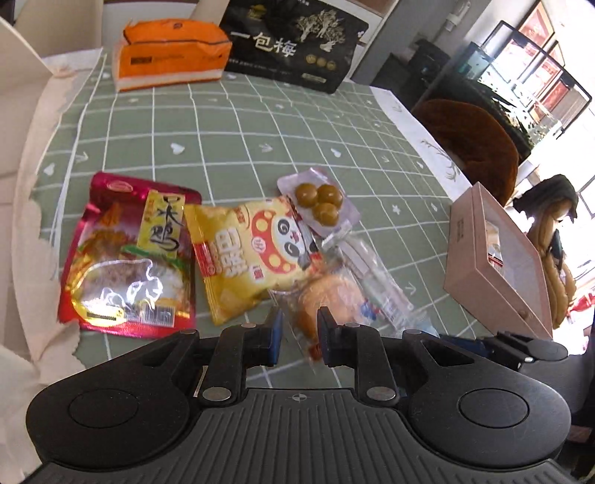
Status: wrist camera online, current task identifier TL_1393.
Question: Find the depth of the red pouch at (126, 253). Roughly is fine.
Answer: In this image, the depth of the red pouch at (126, 253) is roughly 17 centimeters.

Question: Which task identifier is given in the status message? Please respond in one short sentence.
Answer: The current task identifier is TL_1393.

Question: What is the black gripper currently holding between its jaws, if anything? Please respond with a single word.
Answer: Nothing

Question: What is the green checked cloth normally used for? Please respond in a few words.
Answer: Covering and protecting a table

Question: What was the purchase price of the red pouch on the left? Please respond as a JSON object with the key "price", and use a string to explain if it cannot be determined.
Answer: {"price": "cannot be determined from the photo"}

